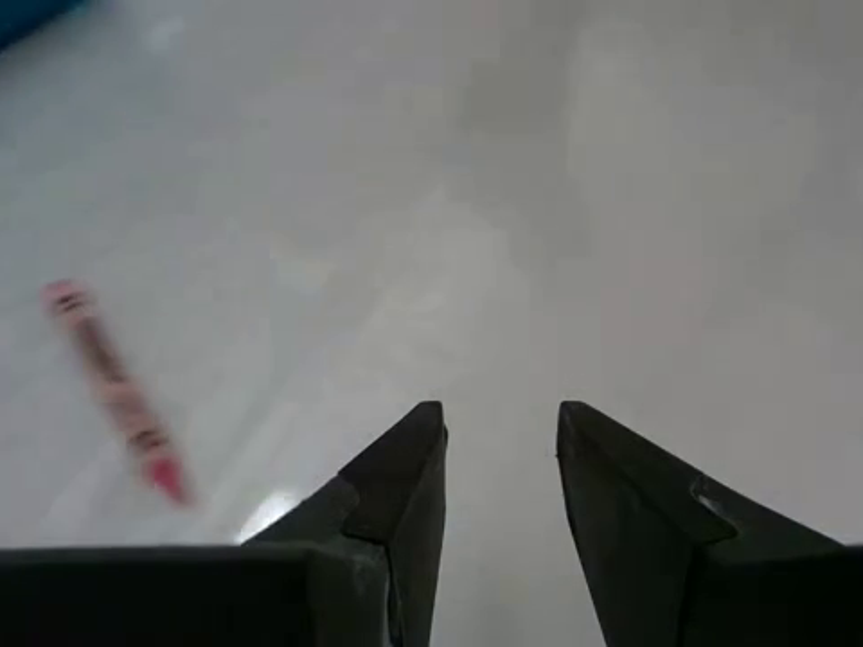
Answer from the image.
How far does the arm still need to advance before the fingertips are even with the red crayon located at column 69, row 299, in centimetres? about 9 cm
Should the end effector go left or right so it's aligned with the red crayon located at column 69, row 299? left
